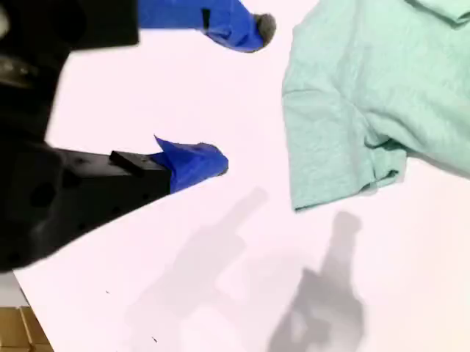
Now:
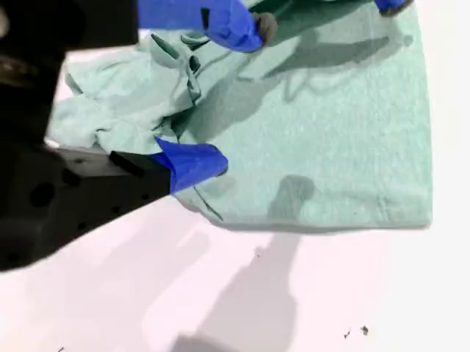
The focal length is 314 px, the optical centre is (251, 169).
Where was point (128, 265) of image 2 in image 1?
[405, 286]
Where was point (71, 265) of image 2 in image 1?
[310, 270]
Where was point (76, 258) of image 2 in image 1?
[315, 262]
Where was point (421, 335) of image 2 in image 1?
out of view
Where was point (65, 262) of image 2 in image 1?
[300, 264]
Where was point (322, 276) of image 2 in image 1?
out of view
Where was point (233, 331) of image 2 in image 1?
out of view
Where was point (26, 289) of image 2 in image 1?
[256, 288]
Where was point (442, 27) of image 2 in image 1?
out of view
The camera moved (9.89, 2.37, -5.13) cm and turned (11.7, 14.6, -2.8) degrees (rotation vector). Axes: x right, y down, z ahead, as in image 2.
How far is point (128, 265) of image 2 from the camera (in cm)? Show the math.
Same point in image 1: (405, 286)
Lens distortion: too large to triangulate
Estimated depth ≈ 18.7 cm
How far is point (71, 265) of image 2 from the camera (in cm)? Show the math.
Same point in image 1: (310, 270)
Lens distortion: too large to triangulate
Estimated depth ≈ 20.2 cm
